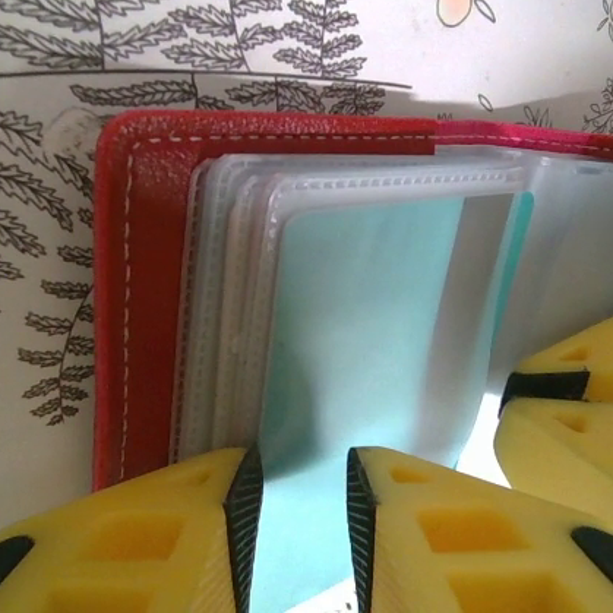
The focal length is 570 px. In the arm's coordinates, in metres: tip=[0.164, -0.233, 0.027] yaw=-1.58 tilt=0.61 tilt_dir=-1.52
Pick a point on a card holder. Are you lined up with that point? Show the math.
Card holder: pixel (147, 291)
Spot straight below the gripper: (287, 457)
Offset right in the image ≈ -0.019 m
Offset up in the image ≈ 0.036 m
Image right, in the arm's axes = (cos(yaw), sin(yaw)) = (cos(-1.58), sin(-1.58)) = (-0.009, -1.000)
Image up, in the arm's axes = (-sin(yaw), cos(yaw)) = (1.000, -0.009)
Move = offset right × image right + offset up × image up = -0.019 × (-0.009, -1.000) + 0.036 × (1.000, -0.009) = (0.036, 0.019) m
Target = tip + move = (0.164, -0.233) + (0.036, 0.019) = (0.200, -0.214) m
Length of the move = √(0.036² + 0.019²) = 0.041 m
Lined up (within 0.02 m)? 0.041 ≥ 0.02, so no
